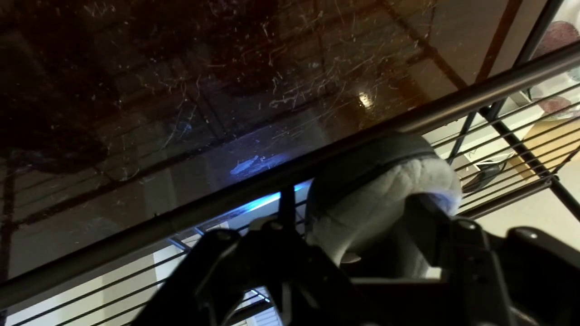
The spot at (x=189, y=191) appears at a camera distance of 43.1 centimeters.
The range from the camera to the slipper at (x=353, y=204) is 17.5 centimeters.
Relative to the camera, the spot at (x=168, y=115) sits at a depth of 31.2 centimeters.
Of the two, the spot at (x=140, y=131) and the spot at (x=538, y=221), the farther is the spot at (x=538, y=221).
